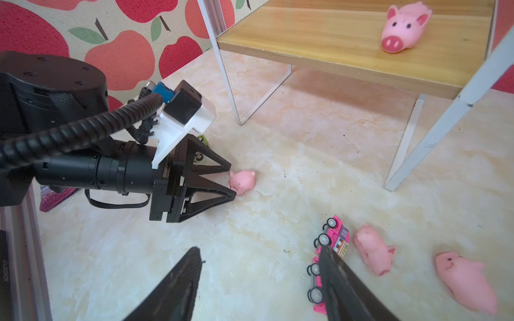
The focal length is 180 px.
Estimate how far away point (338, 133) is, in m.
0.334
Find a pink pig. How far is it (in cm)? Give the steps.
Position in the image: (407, 19)
Edge pixels: (387, 18), (421, 35)
Apparent span = sqrt((421 - 387)^2 + (35 - 18)^2) = 38 px
Real span: about 3.2 cm
Depth = focal length * real span / apparent span = 180 * 3.2 / 38 = 15.2 cm
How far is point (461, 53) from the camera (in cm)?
15.7
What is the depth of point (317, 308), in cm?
19.3
